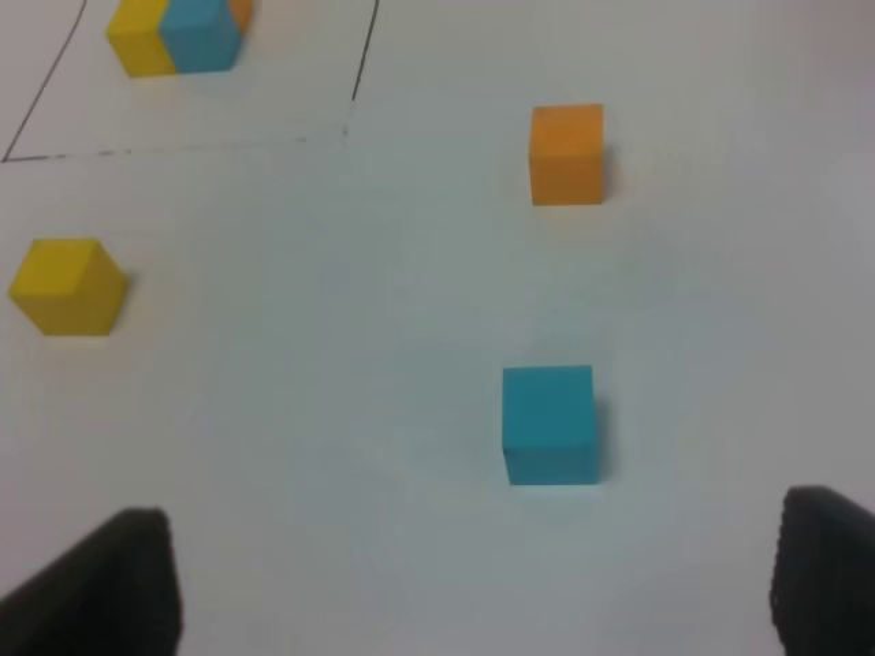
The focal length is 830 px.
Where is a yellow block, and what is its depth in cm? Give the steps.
Pixel: (69, 286)
Edge pixels: (67, 239), (67, 335)
Apparent size = 335 − 239 = 96 px
Actual size ≈ 5.2 cm
Distance from the camera = focal length × actual size / apparent size = 830 × 5.2 / 96 = 45.0 cm
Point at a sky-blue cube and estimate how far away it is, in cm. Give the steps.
Pixel: (548, 413)
Edge pixels: (550, 368), (550, 484)
Apparent size = 484 − 368 = 116 px
Actual size ≈ 5.3 cm
Distance from the camera = focal length × actual size / apparent size = 830 × 5.3 / 116 = 37.9 cm
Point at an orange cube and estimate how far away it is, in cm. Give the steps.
Pixel: (566, 146)
Edge pixels: (565, 107), (567, 204)
Apparent size = √((567 − 565)² + (204 − 107)²) = 97 px
Actual size ≈ 5.4 cm
Distance from the camera = focal length × actual size / apparent size = 830 × 5.4 / 97 = 46.2 cm
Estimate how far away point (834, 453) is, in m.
0.376
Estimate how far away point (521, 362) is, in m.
0.425
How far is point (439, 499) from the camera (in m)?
0.383
